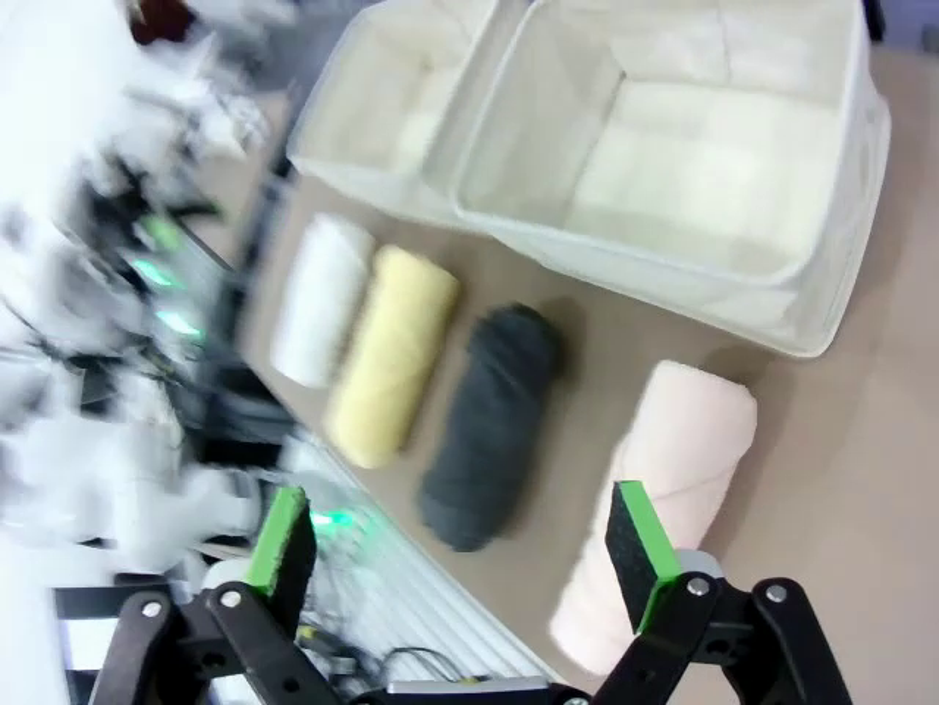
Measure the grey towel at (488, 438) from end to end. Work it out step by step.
Actual size ≈ 21.2 cm
Edges: (452, 547), (531, 309)
Apparent size = √((531 − 452)² + (547 − 309)²) = 251 px
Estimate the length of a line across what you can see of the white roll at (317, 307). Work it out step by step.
Actual size ≈ 21.8 cm
Edges: (293, 379), (348, 221)
Apparent size = √((348 − 293)² + (379 − 221)²) = 167 px
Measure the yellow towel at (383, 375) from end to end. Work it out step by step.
Actual size ≈ 22.7 cm
Edges: (354, 462), (422, 259)
Apparent size = √((422 − 354)² + (462 − 259)²) = 214 px
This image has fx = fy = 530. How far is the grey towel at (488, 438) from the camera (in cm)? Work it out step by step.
Depth = focal length × actual size / apparent size = 530 × 21.2 / 251 = 44.8 cm
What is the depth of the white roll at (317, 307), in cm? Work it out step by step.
Depth = focal length × actual size / apparent size = 530 × 21.8 / 167 = 69.2 cm
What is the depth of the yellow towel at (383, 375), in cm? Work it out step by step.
Depth = focal length × actual size / apparent size = 530 × 22.7 / 214 = 56.2 cm
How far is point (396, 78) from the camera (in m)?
0.640
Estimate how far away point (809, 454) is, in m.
0.303
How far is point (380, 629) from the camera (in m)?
0.788
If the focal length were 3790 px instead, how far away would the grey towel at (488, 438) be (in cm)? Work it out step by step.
Depth = focal length × actual size / apparent size = 3790 × 21.2 / 251 = 320.1 cm
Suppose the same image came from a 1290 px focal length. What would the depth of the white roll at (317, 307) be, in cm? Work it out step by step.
Depth = focal length × actual size / apparent size = 1290 × 21.8 / 167 = 168.4 cm
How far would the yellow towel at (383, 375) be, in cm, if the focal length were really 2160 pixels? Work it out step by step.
Depth = focal length × actual size / apparent size = 2160 × 22.7 / 214 = 229.1 cm
